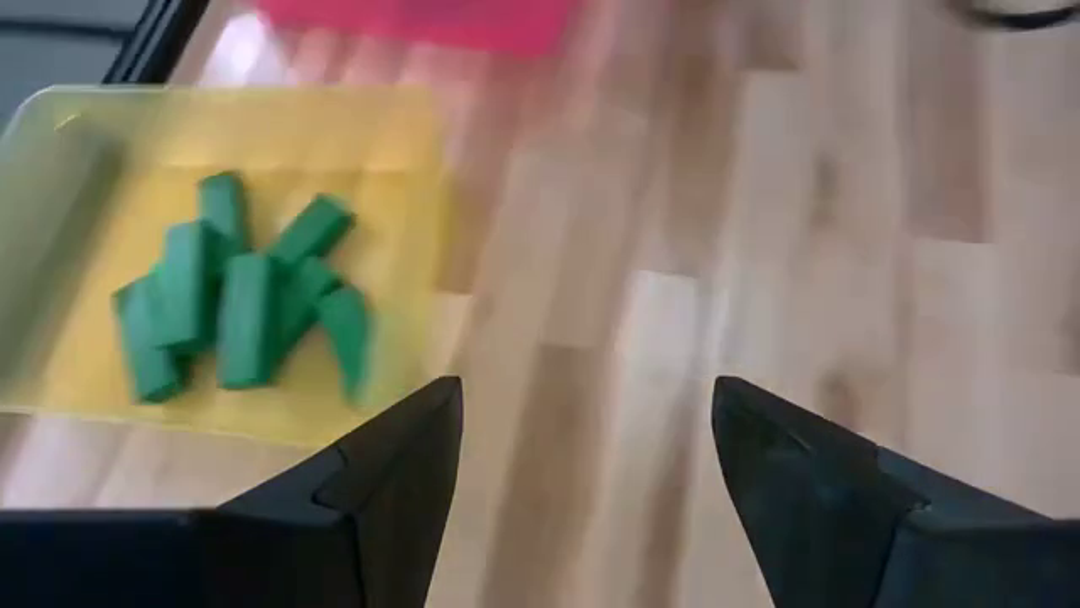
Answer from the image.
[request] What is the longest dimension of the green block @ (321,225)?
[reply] Approximately 4.7 centimeters
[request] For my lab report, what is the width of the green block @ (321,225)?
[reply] Approximately 2.8 centimeters
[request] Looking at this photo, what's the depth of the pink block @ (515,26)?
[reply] Approximately 34.3 centimeters
